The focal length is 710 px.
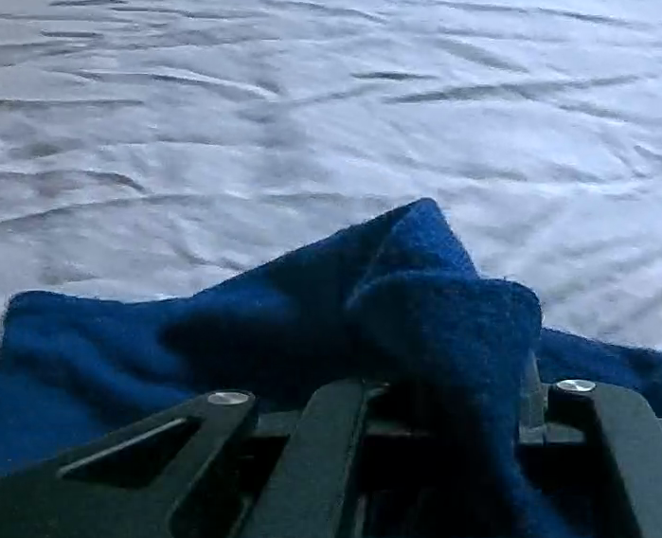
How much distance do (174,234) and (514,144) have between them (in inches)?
7.03

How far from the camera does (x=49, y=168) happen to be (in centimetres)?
33.5

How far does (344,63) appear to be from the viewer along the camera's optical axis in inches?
15.81

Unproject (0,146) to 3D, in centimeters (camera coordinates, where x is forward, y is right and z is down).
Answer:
(34.5, -18.0, -5.9)

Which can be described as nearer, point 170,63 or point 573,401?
point 573,401

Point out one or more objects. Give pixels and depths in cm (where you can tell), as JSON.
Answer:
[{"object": "dark blue knitted garment", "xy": [270, 339]}, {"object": "lilac bed sheet", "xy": [591, 119], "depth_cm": 37.2}]

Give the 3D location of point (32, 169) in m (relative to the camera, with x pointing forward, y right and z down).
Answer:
(0.335, -0.154, -0.046)

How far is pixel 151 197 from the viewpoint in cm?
32.4

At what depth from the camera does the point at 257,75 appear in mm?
392

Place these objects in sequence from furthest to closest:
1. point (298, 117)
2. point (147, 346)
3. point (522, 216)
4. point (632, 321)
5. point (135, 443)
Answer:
point (298, 117) → point (522, 216) → point (632, 321) → point (147, 346) → point (135, 443)

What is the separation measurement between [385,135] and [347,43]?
92 millimetres

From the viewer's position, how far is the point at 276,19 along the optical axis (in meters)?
0.43

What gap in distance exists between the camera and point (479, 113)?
372mm

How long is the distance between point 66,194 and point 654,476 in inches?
12.04

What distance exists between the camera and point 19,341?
238 mm

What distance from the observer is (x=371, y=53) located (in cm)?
40.9

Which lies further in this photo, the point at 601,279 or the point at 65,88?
the point at 65,88

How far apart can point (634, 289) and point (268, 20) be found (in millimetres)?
282
